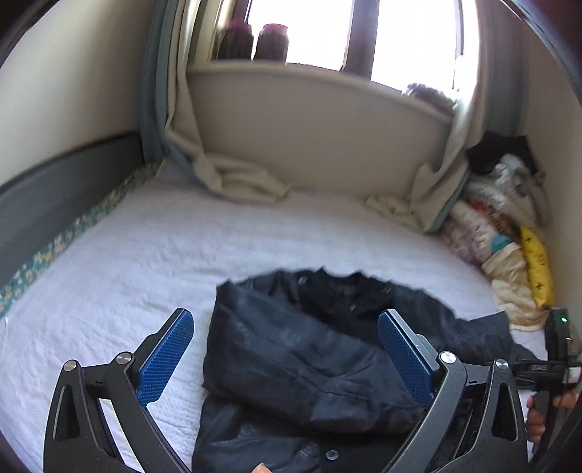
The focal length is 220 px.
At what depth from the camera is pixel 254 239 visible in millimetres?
573

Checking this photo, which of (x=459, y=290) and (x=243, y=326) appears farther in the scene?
(x=459, y=290)

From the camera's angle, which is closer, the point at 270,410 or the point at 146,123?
the point at 270,410

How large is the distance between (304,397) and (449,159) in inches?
38.53

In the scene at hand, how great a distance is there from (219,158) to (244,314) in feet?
2.23

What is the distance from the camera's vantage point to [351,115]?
2.466 feet

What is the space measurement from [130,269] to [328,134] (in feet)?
2.72

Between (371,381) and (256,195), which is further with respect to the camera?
(256,195)

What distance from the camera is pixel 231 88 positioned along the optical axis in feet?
2.31

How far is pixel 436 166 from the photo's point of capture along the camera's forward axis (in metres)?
0.78

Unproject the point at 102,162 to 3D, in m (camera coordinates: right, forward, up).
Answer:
(-0.672, 0.572, 0.315)

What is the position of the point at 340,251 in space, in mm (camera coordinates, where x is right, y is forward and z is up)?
(154, 589, -11)

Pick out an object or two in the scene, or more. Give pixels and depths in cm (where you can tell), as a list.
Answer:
- dark navy padded jacket [309,364]: 28.2 cm
- window sill [309,71]
- white bed [145,254]: 45.2 cm

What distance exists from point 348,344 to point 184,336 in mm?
282

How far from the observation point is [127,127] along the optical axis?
66.4 cm

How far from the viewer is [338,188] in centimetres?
94.0

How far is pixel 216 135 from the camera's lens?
81.1cm

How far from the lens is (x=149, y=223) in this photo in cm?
55.6
